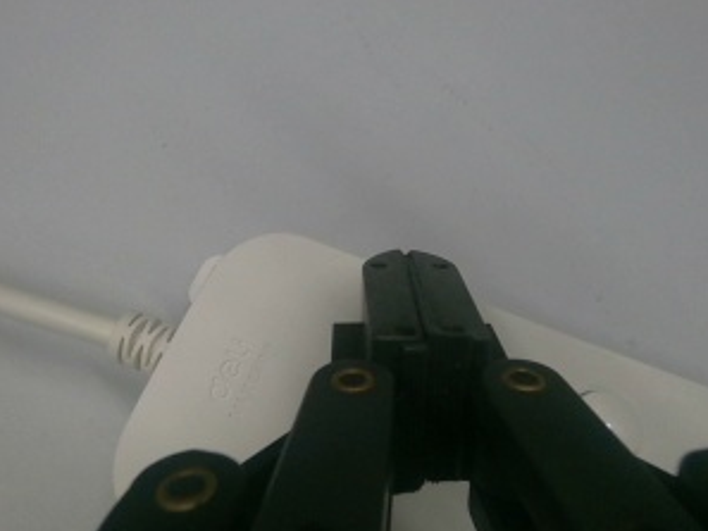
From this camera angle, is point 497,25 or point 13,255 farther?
point 497,25

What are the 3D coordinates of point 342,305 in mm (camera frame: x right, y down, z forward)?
(-3, 9, 110)

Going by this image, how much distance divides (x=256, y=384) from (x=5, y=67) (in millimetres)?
150

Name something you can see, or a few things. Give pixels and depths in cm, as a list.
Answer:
- strip (237, 360): 10.4 cm

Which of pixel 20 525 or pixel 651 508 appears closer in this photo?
pixel 651 508

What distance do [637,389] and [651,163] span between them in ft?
0.308

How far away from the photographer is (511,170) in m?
0.164

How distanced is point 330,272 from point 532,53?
12.6cm

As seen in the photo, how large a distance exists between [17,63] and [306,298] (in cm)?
14.3

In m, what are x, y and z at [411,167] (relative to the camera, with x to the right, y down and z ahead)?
(0.018, -0.031, 0.163)

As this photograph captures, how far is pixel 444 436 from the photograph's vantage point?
7.3cm

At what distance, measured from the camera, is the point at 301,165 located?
0.161 meters

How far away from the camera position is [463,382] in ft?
0.228

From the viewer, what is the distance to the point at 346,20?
0.187m

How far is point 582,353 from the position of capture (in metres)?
0.109

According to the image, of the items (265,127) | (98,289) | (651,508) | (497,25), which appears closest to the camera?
(651,508)

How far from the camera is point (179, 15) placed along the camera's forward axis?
7.27 inches

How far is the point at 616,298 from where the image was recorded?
149 mm
